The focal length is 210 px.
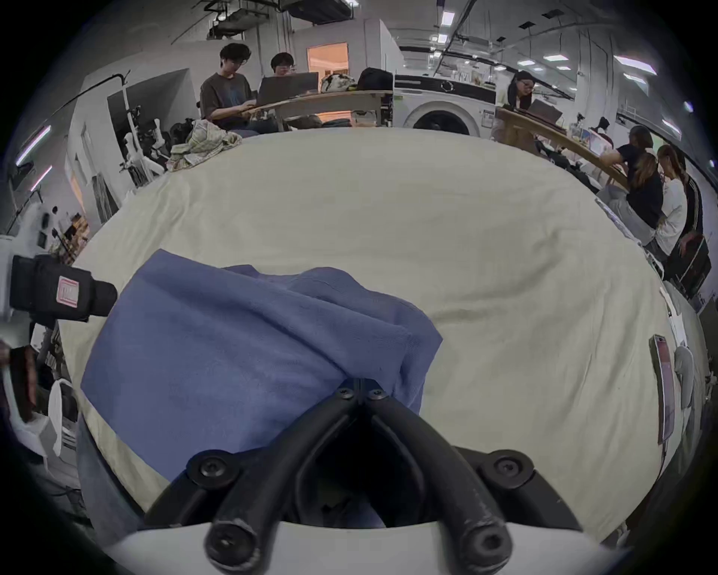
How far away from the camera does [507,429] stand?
9.2 centimetres

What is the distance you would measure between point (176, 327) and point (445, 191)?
0.338 meters

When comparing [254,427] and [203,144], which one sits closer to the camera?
[254,427]

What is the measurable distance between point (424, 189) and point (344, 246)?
6.34 inches

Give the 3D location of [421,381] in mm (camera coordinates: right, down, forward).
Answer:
(36, 53, 110)

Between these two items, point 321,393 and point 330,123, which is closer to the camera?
point 321,393

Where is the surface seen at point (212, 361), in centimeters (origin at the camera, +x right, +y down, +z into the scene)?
(-9.7, 4.9, 11.5)

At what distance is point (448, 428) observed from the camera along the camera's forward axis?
0.321 feet

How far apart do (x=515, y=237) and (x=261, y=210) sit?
0.316 m

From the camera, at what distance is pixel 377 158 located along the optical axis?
36.3 centimetres

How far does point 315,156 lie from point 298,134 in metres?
0.418

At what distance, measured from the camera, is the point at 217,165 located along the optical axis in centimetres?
46.8

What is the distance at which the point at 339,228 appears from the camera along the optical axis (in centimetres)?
21.1

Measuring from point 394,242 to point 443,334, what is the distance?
9.7cm

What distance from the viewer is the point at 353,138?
1.659 ft

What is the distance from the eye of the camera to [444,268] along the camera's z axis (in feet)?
0.564

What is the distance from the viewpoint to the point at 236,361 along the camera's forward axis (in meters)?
0.116

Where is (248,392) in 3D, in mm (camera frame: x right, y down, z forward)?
(-65, 62, 106)

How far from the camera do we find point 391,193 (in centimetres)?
25.7

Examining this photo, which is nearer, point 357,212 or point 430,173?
point 357,212

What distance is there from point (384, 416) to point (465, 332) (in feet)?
0.313

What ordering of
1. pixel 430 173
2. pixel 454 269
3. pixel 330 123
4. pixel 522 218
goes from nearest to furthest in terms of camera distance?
pixel 454 269 < pixel 522 218 < pixel 430 173 < pixel 330 123

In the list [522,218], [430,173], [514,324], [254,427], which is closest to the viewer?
[254,427]
